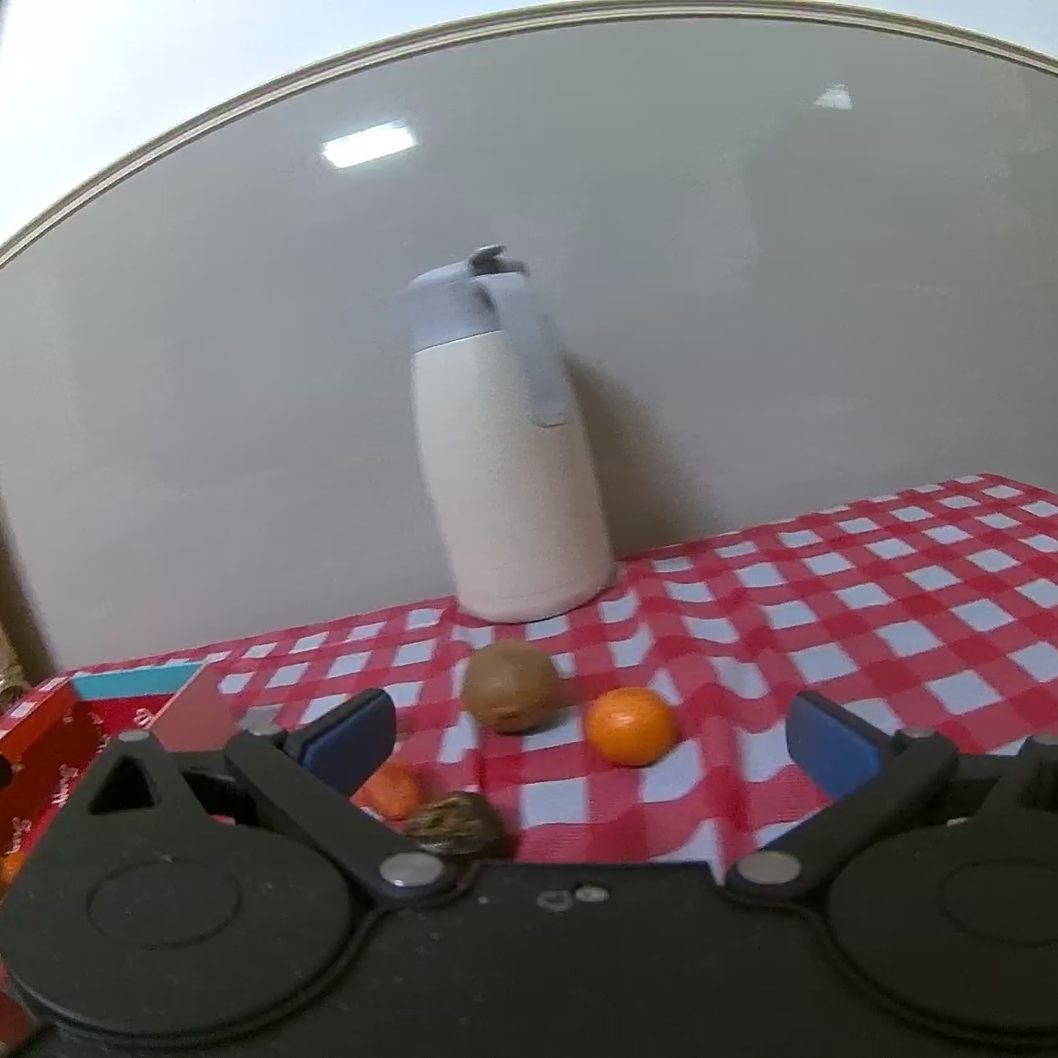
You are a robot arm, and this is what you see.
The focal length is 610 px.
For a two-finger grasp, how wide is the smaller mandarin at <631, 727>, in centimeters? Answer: It's about 3.9 cm across.
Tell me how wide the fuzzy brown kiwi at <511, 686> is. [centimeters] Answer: Maybe 5.5 cm.
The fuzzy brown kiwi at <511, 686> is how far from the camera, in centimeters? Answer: It's roughly 29.3 cm from the lens.
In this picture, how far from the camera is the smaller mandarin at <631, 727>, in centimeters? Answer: The camera is 25.1 cm from the smaller mandarin at <631, 727>.
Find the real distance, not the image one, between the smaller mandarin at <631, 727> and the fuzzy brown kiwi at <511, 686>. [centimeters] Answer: ~7.1 cm
